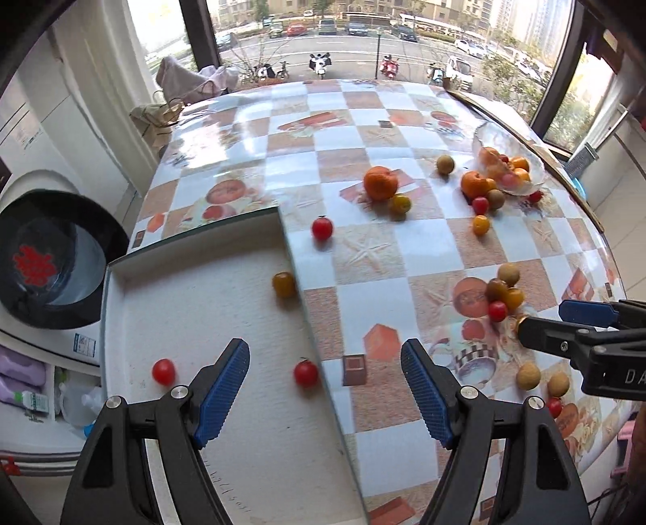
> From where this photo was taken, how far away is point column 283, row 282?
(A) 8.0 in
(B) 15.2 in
A
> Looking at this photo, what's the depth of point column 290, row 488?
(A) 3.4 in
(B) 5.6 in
B
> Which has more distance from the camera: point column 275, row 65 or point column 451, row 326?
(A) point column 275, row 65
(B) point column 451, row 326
A
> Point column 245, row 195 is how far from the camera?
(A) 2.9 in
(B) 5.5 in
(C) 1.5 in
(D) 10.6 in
D
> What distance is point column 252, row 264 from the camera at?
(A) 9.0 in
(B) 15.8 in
A
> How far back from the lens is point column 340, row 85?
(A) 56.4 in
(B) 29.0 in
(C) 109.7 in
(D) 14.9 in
D
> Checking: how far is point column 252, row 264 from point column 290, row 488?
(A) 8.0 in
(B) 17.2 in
A
